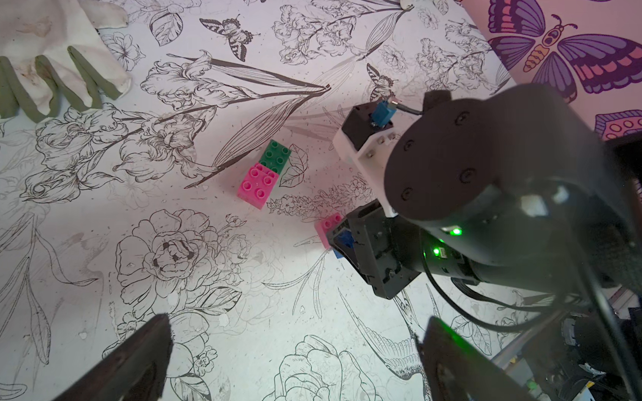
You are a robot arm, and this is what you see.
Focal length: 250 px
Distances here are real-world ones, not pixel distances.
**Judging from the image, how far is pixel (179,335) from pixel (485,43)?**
About 788 millimetres

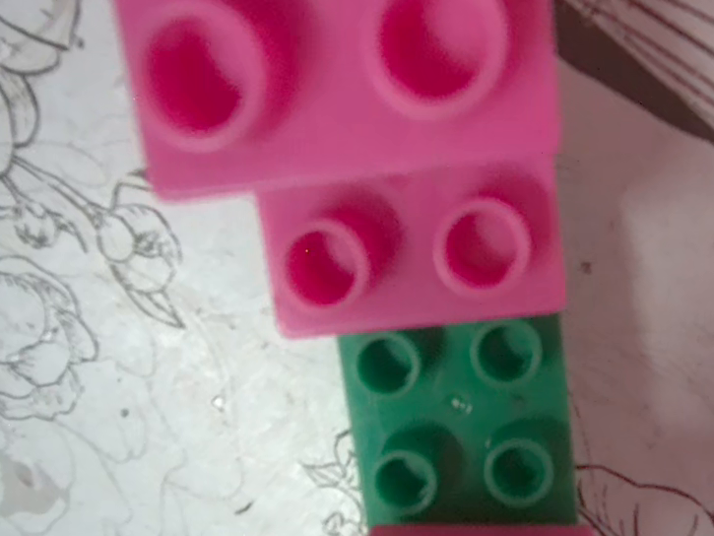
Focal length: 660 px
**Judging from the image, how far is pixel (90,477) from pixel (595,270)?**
About 97 millimetres

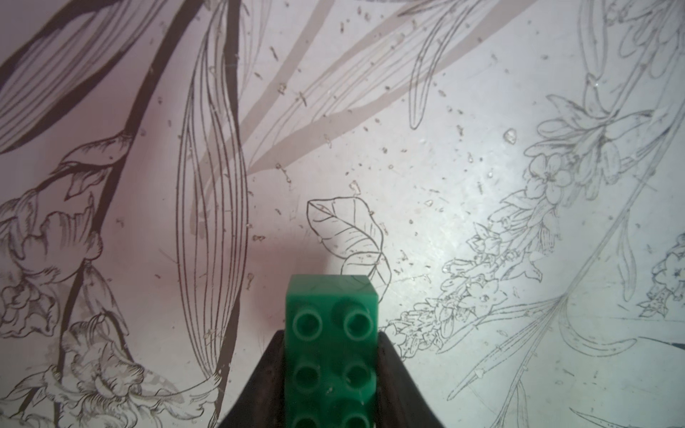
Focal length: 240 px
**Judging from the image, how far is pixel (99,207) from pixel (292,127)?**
About 101 millimetres

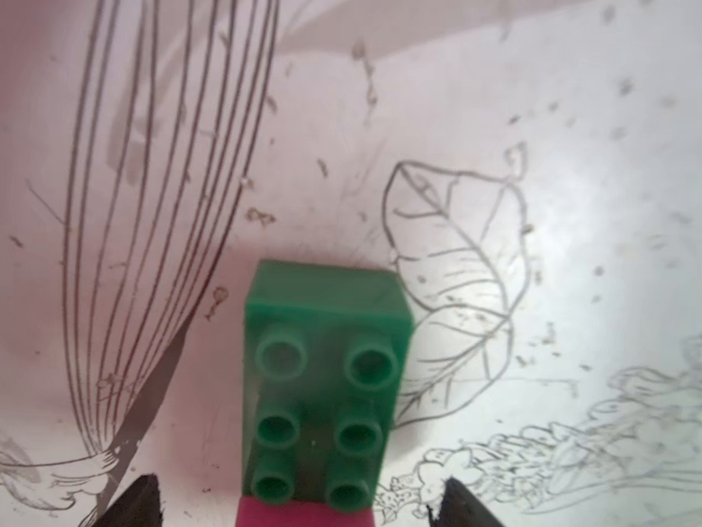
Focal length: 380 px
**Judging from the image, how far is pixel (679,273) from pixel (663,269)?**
About 4 millimetres

